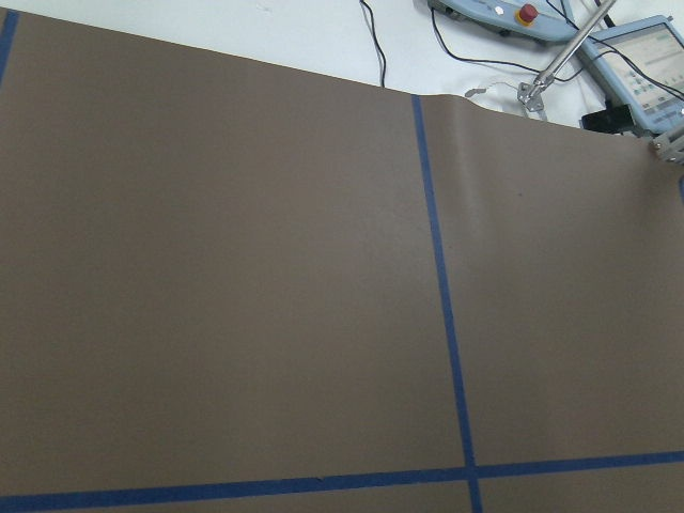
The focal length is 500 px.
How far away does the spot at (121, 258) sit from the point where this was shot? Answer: About 390 mm.
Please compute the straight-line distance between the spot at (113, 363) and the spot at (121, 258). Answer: About 83 mm.
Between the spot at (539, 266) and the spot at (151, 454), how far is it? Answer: About 412 mm.
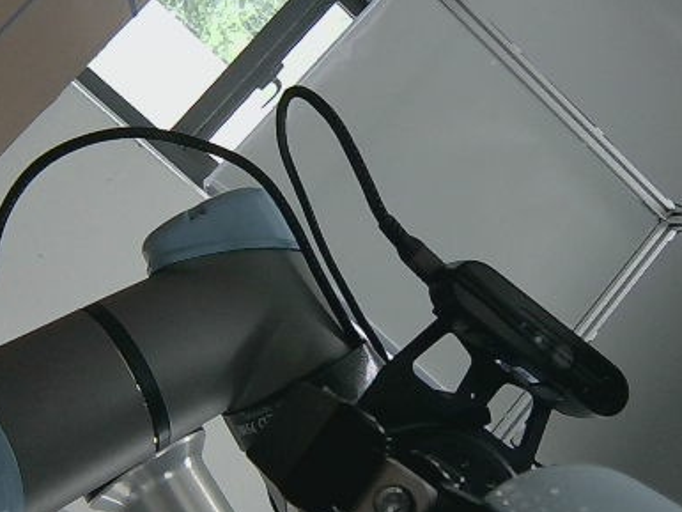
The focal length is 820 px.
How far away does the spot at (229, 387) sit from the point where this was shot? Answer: About 438 mm.
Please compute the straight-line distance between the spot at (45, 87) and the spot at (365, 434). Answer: About 1097 mm.
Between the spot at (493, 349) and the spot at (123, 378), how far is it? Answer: About 177 mm.
